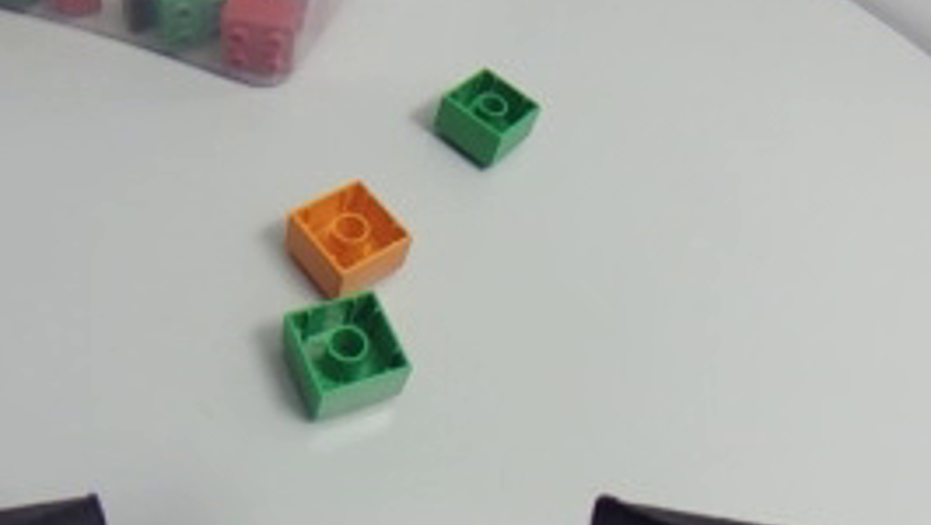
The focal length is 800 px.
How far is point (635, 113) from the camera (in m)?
0.368
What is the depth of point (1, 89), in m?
0.321
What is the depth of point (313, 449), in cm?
25.5
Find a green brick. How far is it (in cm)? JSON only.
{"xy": [344, 351], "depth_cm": 26.8}
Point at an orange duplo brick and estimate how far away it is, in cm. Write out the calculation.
Position in the image: (344, 232)
Edges: (301, 269), (385, 212)
Size in the image = sqrt((385 - 301)^2 + (269 - 212)^2) = 102 px
Actual size: about 3.8 cm
Depth = focal length * actual size / size in the image = 800 * 3.8 / 102 = 29.8 cm
